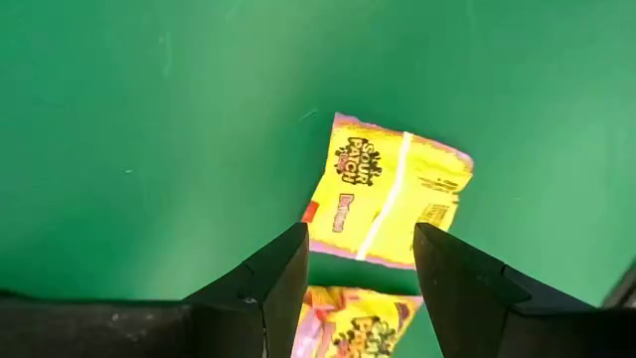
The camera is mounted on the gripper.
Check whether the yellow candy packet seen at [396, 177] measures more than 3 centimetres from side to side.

yep

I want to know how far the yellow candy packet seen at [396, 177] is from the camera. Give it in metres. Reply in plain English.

The yellow candy packet seen at [396, 177] lies at roughly 0.158 metres from the camera.

